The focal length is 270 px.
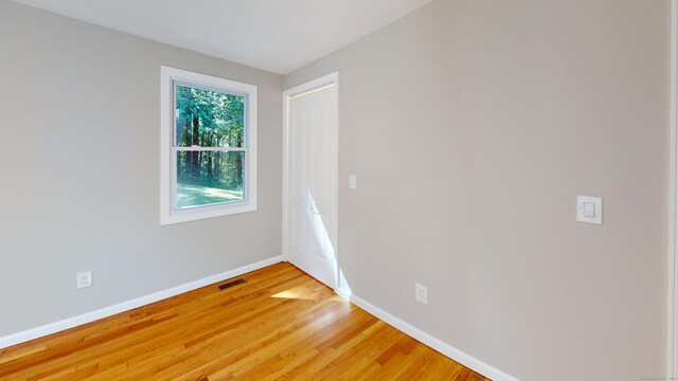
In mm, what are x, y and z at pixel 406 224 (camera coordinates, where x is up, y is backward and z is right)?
(-265, -2057, 519)

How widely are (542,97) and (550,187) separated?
47 centimetres

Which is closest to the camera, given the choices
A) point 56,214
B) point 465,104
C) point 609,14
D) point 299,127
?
point 609,14

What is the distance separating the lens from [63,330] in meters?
2.10

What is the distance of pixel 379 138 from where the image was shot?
222 cm

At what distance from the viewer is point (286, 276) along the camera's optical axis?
306 cm

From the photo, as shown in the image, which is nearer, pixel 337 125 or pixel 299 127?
pixel 337 125

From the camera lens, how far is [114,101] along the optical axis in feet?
7.37

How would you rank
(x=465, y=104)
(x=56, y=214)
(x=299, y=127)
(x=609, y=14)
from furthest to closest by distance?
(x=299, y=127) → (x=56, y=214) → (x=465, y=104) → (x=609, y=14)

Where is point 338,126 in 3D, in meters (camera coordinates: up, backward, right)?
(0.62, -2.60, -0.01)

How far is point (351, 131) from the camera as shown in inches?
97.3

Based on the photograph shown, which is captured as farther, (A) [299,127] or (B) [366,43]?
(A) [299,127]

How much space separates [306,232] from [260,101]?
1.64 m

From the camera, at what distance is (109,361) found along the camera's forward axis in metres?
1.78

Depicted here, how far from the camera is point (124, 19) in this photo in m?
2.07

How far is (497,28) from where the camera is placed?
1521 mm

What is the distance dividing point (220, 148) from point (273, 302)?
1716 millimetres

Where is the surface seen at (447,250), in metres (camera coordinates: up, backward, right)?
(-0.41, -1.81, 0.74)

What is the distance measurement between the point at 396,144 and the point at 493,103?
0.72 meters

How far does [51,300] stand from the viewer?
2062mm

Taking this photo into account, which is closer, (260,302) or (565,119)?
(565,119)

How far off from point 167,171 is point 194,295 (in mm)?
1249

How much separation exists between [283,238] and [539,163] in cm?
284
